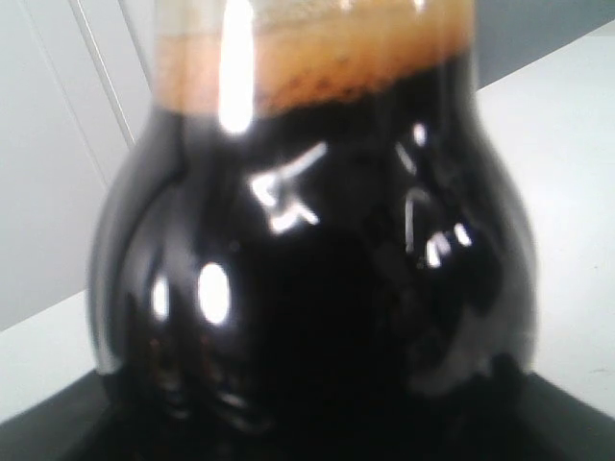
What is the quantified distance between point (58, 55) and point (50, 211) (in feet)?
0.761

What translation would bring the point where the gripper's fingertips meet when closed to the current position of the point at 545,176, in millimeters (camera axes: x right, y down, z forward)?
(198, -59, 278)

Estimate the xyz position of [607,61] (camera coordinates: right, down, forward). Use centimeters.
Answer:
(37.7, -18.4, 59.7)

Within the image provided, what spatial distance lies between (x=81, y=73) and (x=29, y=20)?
0.289 ft

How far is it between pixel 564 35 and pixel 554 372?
1012 mm

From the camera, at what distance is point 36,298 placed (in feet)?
2.491

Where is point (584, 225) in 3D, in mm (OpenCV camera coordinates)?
(192, 11, 328)

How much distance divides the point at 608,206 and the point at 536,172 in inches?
2.86

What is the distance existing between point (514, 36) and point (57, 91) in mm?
884

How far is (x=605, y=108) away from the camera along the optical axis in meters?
0.481

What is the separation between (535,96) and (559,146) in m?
0.140

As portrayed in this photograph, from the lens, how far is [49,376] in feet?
0.993

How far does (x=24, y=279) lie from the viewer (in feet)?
2.428

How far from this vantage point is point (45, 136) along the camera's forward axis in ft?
2.282

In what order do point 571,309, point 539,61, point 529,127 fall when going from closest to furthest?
point 571,309 < point 529,127 < point 539,61

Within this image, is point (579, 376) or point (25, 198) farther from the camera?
point (25, 198)

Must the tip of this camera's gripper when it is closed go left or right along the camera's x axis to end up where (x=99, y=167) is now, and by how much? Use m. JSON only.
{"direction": "left", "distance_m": 0.319}

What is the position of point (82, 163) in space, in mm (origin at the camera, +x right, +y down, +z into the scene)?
(-342, -70, 729)

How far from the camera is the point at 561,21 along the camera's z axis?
39.88 inches

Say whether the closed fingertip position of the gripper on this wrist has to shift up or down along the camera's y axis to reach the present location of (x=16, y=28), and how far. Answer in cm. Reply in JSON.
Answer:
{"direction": "up", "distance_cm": 27.4}

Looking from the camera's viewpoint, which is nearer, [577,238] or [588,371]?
[588,371]

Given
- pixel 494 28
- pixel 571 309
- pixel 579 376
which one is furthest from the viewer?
pixel 494 28

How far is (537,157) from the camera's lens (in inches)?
16.78

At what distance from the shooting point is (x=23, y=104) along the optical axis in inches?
26.32

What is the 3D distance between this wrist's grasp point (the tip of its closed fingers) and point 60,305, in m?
0.322

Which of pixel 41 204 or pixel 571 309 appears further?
pixel 41 204

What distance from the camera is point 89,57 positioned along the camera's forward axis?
67.5 cm
